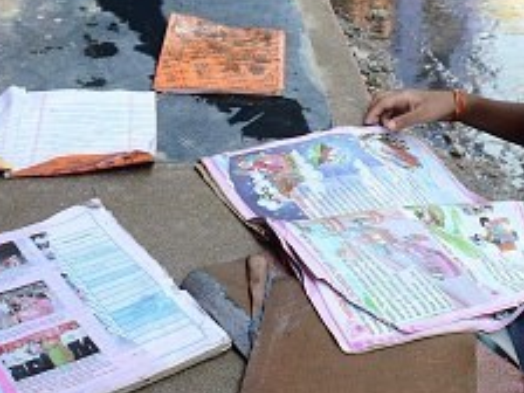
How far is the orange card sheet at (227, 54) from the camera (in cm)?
243.4
